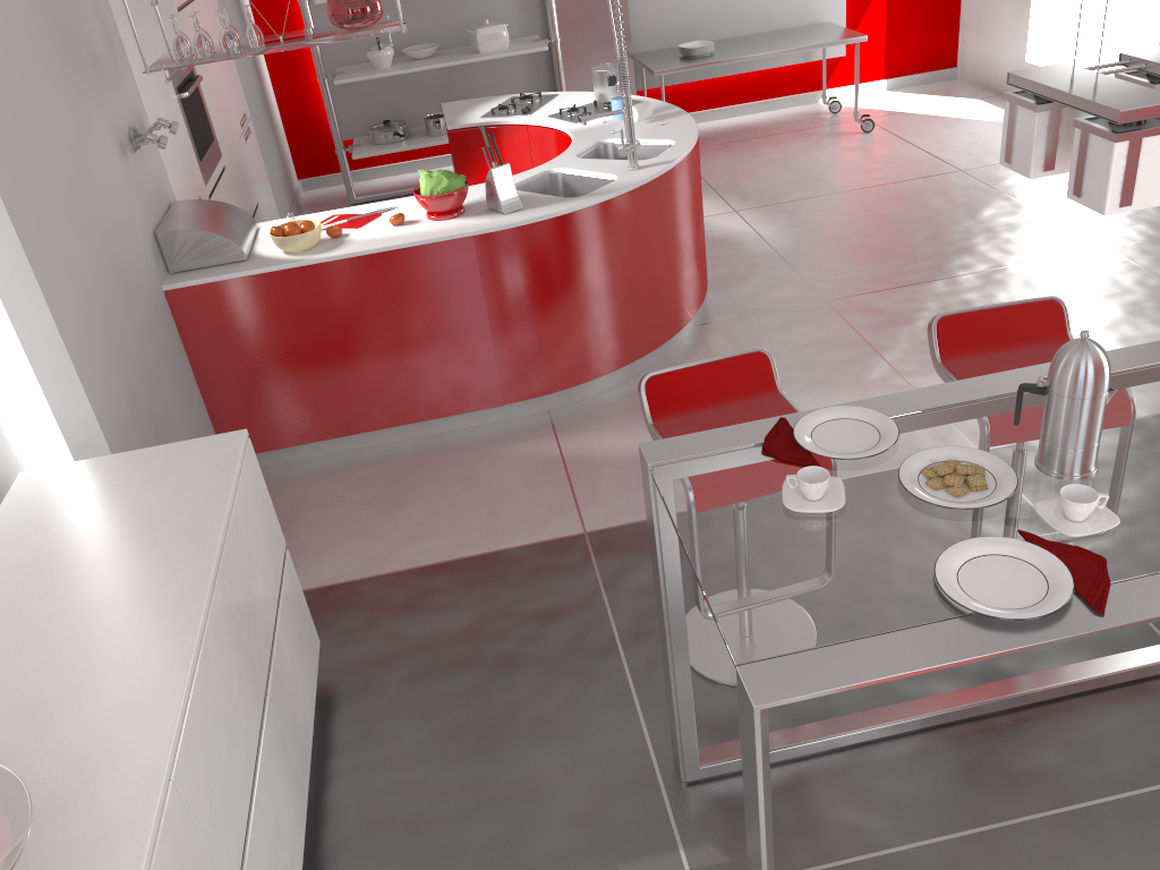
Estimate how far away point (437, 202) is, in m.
4.06
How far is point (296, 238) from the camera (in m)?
3.95
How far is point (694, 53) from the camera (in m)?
7.21
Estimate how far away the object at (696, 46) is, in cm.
719.9
